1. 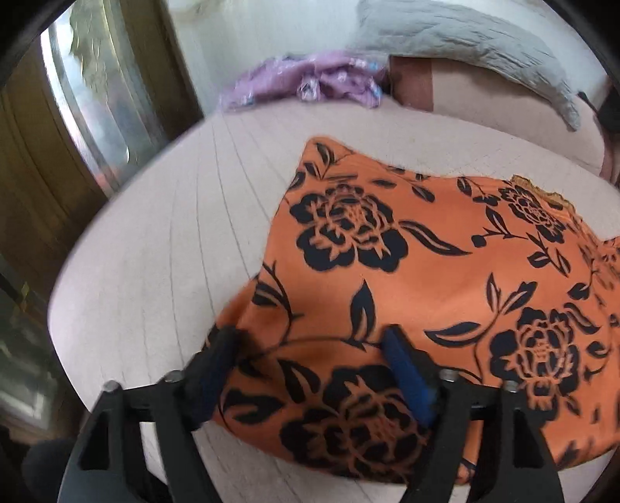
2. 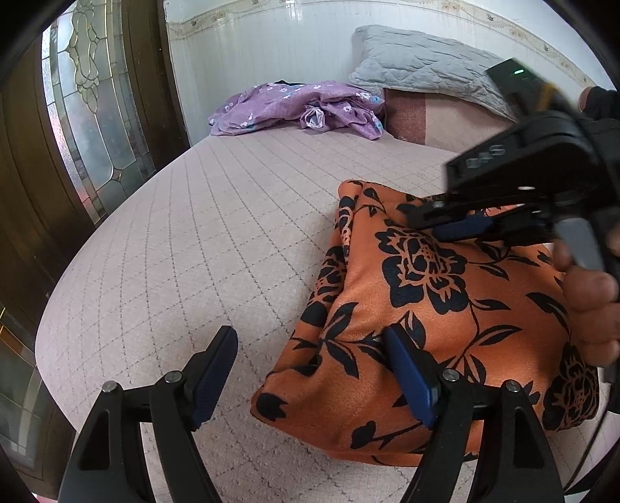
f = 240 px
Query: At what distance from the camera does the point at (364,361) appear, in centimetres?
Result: 9.4
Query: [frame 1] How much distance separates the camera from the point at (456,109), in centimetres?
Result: 34.7
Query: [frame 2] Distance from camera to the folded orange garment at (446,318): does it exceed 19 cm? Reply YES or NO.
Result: NO
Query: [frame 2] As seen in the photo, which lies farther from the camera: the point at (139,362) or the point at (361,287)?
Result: point at (139,362)
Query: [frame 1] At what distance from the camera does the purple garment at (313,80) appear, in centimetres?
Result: 39.9
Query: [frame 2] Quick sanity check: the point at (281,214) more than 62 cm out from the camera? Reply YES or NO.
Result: NO
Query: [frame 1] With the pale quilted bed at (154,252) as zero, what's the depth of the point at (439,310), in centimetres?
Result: -5.5
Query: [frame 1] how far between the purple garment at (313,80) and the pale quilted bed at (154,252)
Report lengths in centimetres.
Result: 47.4
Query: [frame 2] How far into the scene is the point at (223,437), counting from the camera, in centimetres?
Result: 11.3
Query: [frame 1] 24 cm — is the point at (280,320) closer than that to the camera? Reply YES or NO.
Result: YES
